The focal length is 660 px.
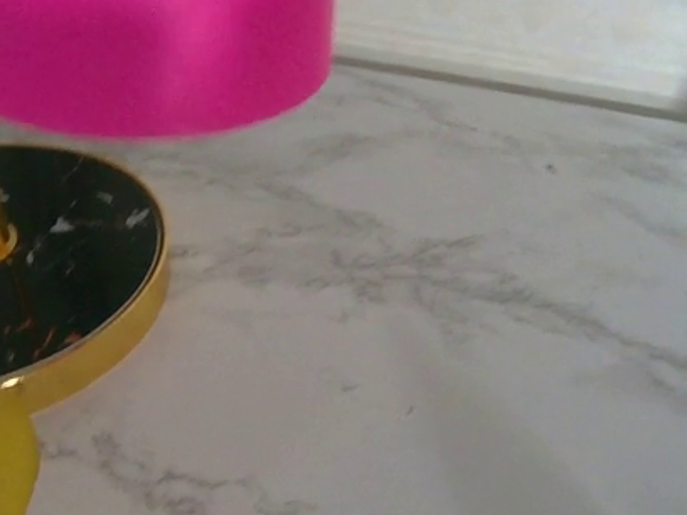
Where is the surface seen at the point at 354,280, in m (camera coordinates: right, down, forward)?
(0.005, 0.010, 0.302)

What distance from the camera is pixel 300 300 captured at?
28.9 centimetres

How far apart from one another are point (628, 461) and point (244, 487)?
13.9cm

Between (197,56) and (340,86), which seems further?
(340,86)

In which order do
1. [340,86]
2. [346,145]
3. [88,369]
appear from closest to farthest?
[88,369] → [346,145] → [340,86]

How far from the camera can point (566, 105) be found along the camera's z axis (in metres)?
0.449

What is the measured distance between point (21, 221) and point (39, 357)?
75mm

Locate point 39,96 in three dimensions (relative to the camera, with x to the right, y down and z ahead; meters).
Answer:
(-0.054, -0.029, 0.116)

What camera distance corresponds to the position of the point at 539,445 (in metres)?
0.244

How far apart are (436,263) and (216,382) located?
0.120 metres

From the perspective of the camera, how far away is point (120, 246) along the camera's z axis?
273 mm

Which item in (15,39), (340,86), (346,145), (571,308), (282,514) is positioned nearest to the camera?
(15,39)

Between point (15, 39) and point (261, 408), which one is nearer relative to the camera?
point (15, 39)

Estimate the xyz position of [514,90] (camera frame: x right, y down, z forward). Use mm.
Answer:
(126, -124, 478)

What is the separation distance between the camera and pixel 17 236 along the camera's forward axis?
0.891 ft

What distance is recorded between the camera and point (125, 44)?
0.110m

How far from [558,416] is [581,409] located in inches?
0.45

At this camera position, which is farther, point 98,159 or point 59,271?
point 98,159

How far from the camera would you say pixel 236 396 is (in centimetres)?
24.9

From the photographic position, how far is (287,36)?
124mm

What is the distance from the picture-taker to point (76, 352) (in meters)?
0.238

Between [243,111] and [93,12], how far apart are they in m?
0.031

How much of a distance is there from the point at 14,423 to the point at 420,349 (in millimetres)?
198
